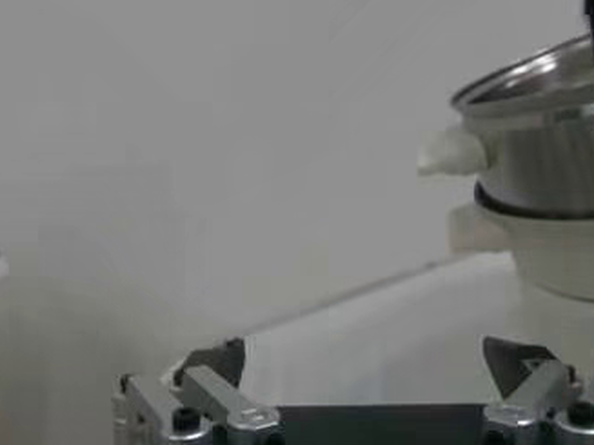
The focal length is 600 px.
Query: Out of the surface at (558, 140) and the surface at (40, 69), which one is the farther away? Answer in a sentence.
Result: For the surface at (558, 140) versus the surface at (40, 69), the deeper object is the surface at (40, 69).
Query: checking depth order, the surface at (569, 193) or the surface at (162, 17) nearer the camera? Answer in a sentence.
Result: Between the surface at (569, 193) and the surface at (162, 17), the lens is nearest to the surface at (569, 193).
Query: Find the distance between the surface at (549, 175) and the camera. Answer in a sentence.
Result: From the viewpoint of this photo, the surface at (549, 175) is 32.5 cm away.
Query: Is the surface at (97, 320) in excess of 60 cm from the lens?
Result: Yep
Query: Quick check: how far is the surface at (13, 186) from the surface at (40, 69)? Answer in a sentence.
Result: A straight line from the surface at (13, 186) to the surface at (40, 69) would be 15.1 cm long.
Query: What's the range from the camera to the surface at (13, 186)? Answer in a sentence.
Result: The z-distance from the camera to the surface at (13, 186) is 77.1 cm.
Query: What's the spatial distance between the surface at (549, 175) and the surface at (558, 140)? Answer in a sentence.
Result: Measured in 3D, the distance from the surface at (549, 175) to the surface at (558, 140) is 2.4 cm.
